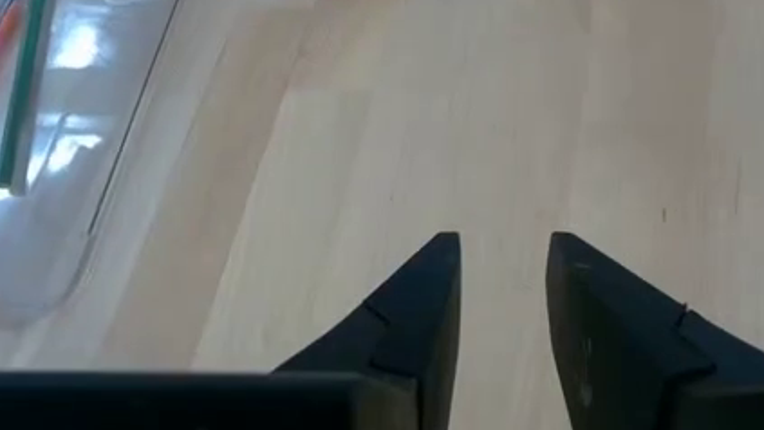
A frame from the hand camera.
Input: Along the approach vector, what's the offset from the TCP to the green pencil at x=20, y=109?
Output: approx. 0.223 meters
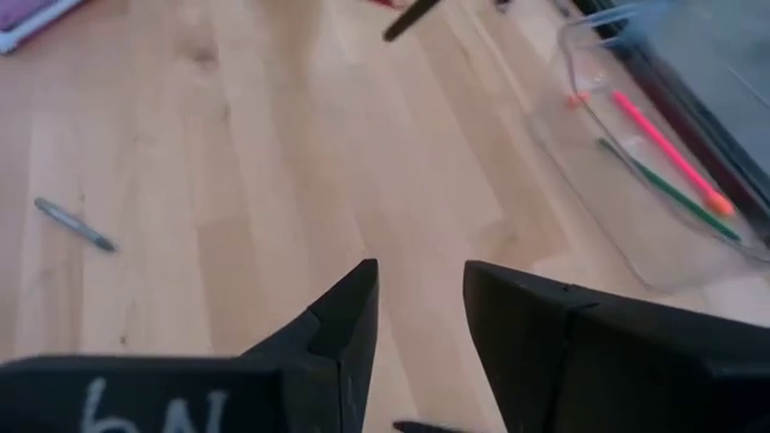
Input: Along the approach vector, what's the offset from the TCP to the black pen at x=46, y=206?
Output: approx. 0.232 meters
